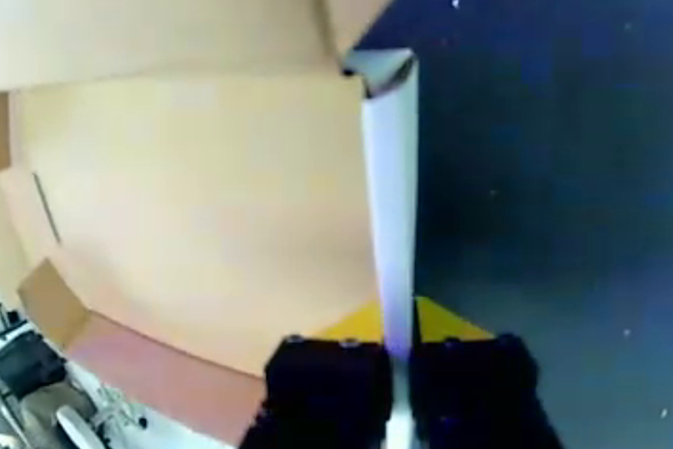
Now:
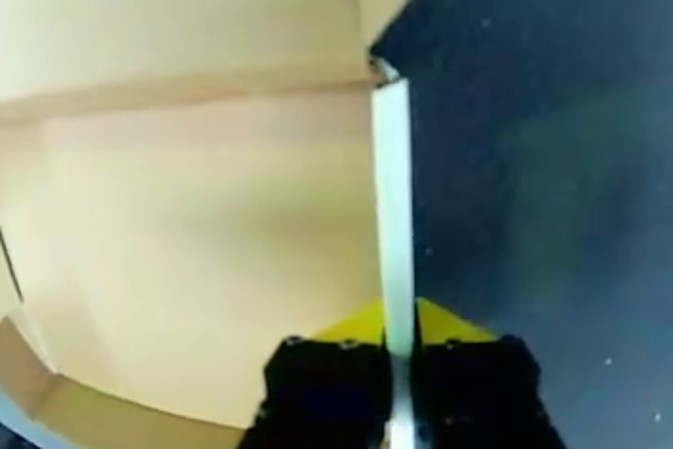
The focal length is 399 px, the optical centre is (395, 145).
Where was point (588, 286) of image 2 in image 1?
[613, 249]
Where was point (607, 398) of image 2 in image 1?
[619, 375]
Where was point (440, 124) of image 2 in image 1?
[511, 91]
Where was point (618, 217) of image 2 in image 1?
[643, 192]
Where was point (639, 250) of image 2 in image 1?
[659, 226]
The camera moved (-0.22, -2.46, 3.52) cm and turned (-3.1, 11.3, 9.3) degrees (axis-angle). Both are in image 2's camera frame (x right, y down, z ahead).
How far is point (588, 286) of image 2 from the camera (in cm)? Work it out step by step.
In image 1: (613, 249)
Lens distortion: too large to triangulate
Depth ~ 11.0 cm
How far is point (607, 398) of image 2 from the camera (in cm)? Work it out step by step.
In image 1: (619, 375)
Lens distortion: too large to triangulate
Depth ~ 12.0 cm
